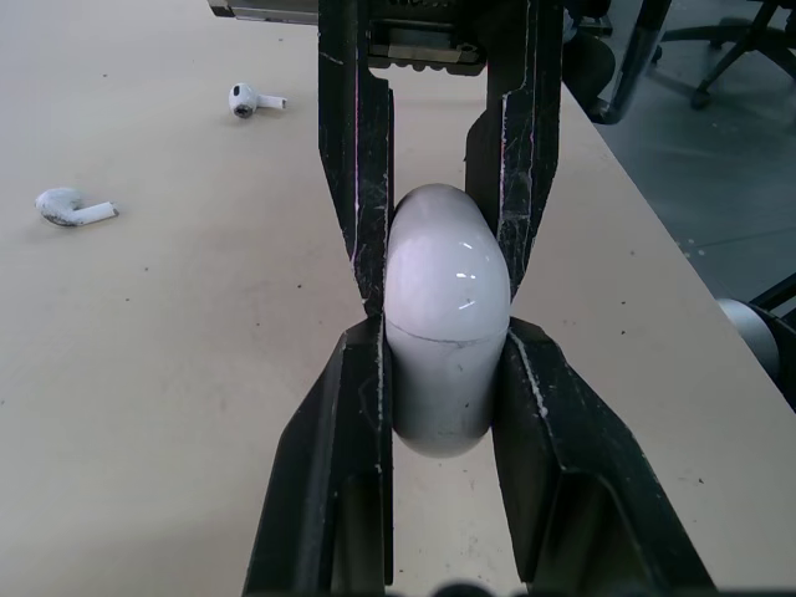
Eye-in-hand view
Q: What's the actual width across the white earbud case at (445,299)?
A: 0.019 m
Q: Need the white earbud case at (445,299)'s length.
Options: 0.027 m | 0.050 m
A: 0.050 m
